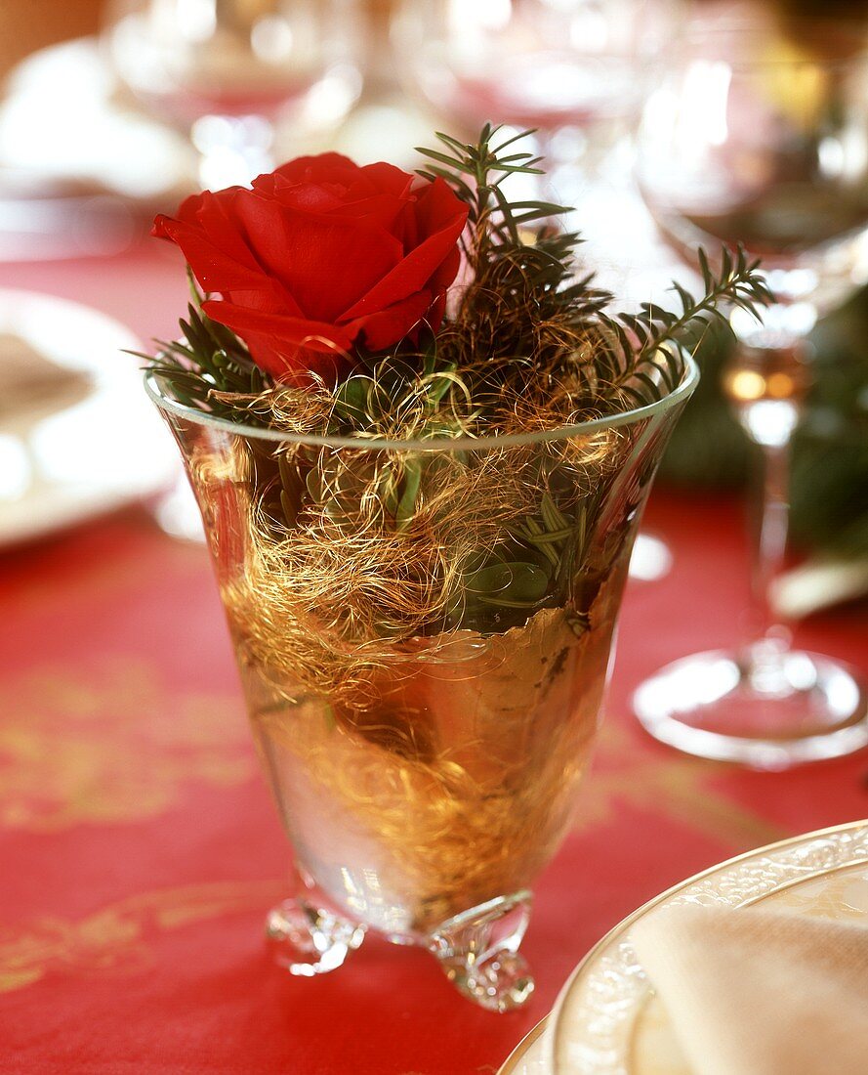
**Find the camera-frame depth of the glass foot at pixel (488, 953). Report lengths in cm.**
37.6 centimetres.

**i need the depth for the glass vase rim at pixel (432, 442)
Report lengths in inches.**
12.6 inches.

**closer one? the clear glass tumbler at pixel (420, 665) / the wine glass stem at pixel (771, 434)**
The clear glass tumbler.

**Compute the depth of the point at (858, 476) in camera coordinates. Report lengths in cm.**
56.4 centimetres.

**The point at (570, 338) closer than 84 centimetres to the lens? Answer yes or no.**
Yes.

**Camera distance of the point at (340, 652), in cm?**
34.2 centimetres.

